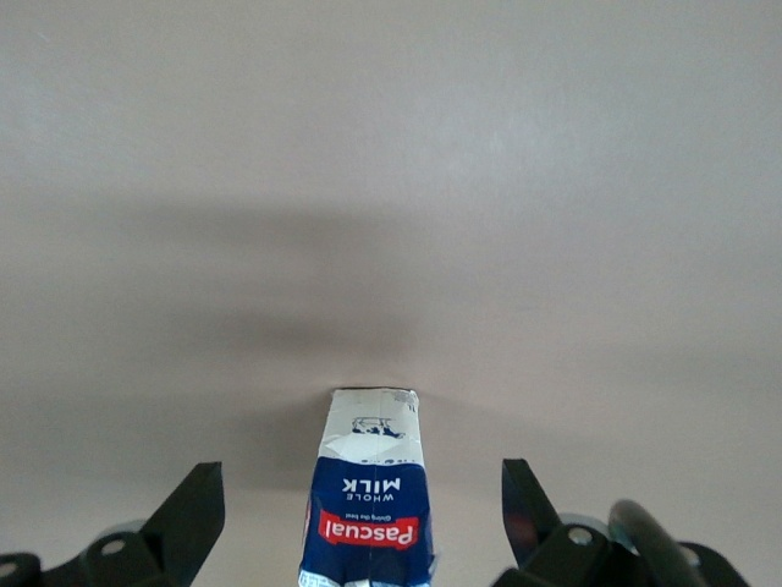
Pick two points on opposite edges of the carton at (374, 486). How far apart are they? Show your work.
True size ≈ 6.6 cm
Edges: (310, 486), (428, 486)
Size in the image = 428 − 310 = 118 px
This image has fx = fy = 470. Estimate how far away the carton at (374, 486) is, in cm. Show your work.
Depth = focal length × true size ÷ size in the image = 470 × 6.6 ÷ 118 = 26.3 cm
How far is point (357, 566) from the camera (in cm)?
22.7
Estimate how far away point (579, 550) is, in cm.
9.9
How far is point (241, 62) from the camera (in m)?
0.350
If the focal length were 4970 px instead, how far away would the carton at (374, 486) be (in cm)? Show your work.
Depth = focal length × true size ÷ size in the image = 4970 × 6.6 ÷ 118 = 278.0 cm
